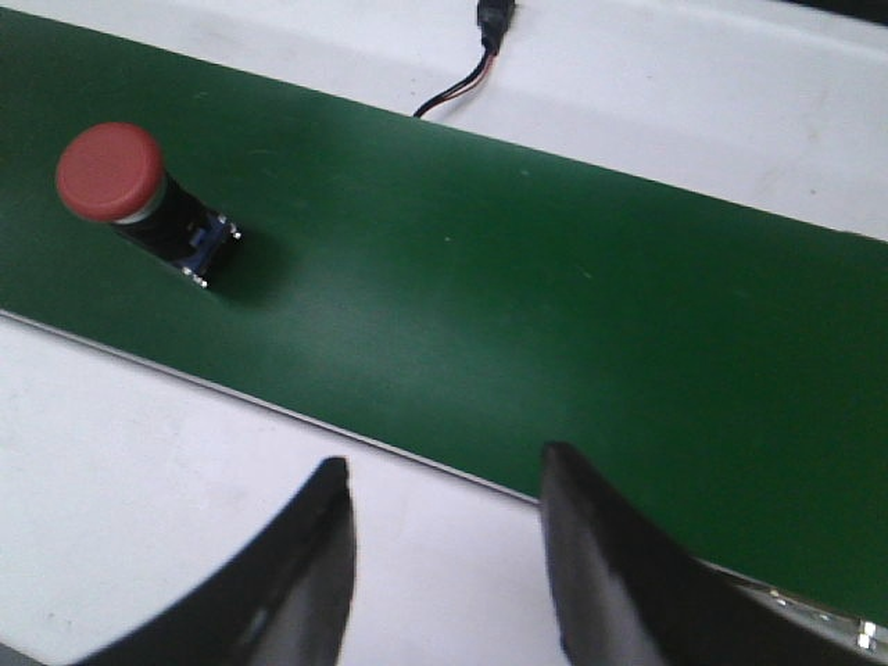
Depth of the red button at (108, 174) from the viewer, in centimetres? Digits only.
24.3
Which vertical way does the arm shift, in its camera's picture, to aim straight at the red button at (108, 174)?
up
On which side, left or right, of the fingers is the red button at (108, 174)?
left
